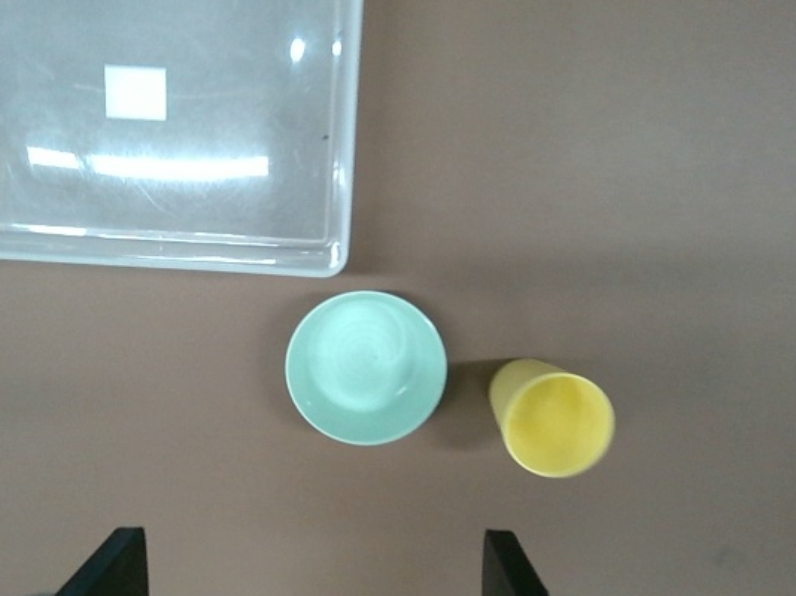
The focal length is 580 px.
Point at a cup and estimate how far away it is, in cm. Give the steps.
Location: (553, 416)
Edge pixels: (488, 399), (608, 444)
Apparent span = √((608 − 488)² + (444 − 399)²) = 128 px
Real span ≈ 9.1 cm
Distance from the camera = focal length × real span ÷ apparent span = 580 × 9.1 ÷ 128 = 41.2 cm
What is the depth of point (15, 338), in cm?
46.7
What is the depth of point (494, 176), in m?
0.440
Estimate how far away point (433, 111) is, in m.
0.429
